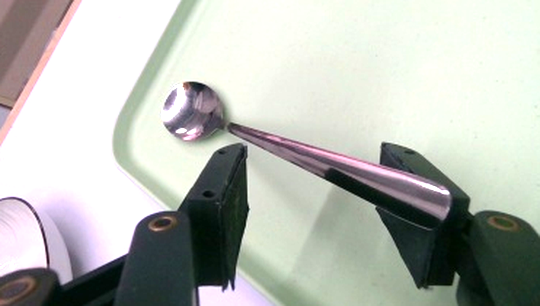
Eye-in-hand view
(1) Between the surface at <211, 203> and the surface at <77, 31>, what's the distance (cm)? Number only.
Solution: 34.7
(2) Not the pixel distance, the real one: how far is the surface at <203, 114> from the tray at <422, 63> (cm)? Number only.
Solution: 11.6
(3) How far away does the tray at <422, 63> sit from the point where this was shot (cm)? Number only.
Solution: 13.2
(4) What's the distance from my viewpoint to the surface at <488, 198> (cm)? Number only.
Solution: 10.7
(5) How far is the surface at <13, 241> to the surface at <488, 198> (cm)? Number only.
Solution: 30.8
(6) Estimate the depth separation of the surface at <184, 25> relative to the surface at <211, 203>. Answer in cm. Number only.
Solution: 15.4
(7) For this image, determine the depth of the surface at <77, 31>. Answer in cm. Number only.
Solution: 33.3
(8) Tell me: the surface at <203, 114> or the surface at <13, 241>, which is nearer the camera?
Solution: surface at <203, 114>
